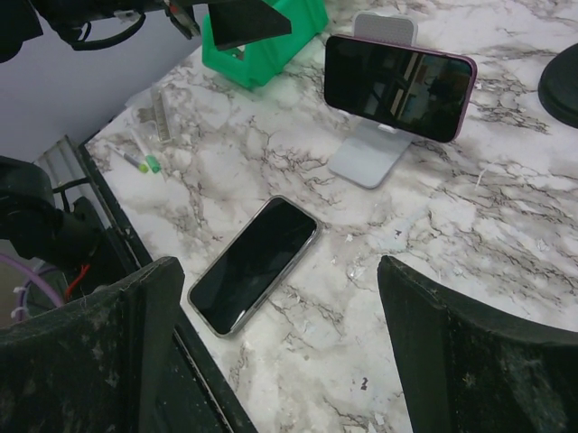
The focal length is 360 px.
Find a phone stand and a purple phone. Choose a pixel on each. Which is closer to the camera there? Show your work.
Phone stand: pixel (366, 157), depth: about 38.0 cm
Purple phone: pixel (410, 89), depth: about 30.5 cm
Compare the depths: 30.5 < 38.0
Closer to the camera: purple phone
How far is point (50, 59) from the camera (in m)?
0.56
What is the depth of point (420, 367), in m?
0.10
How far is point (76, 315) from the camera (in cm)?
8.5
